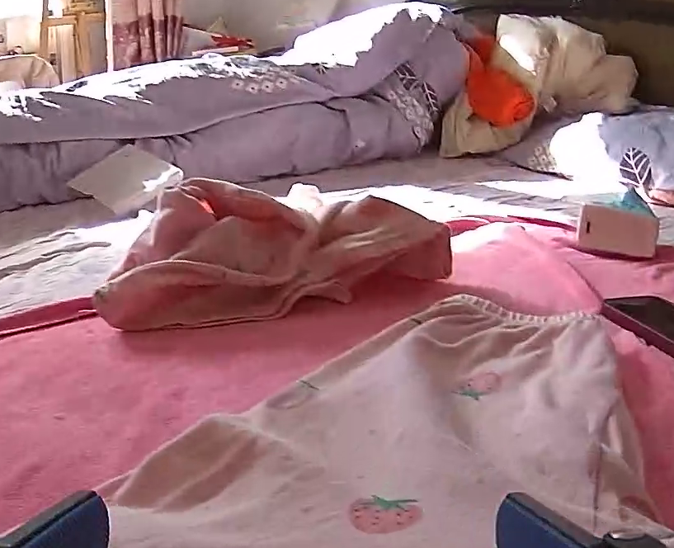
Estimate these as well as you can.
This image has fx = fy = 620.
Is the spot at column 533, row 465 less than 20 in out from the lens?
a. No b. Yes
b.
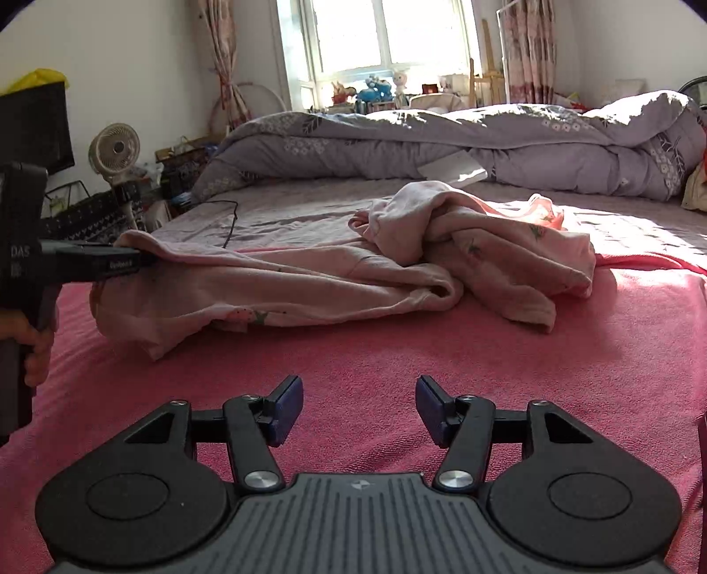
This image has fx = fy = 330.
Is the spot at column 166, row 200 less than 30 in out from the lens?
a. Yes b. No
b.
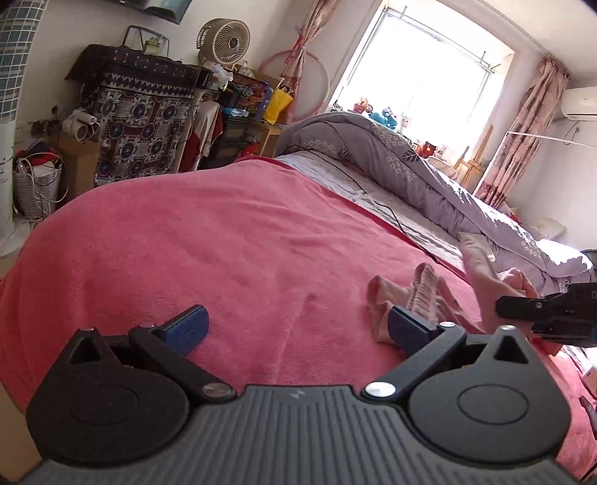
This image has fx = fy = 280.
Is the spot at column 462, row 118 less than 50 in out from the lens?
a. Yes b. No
b.
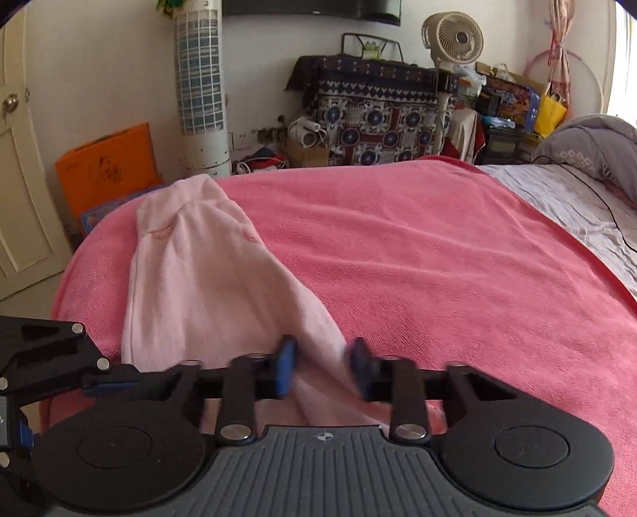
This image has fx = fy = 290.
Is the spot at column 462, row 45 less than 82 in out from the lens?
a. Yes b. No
a.
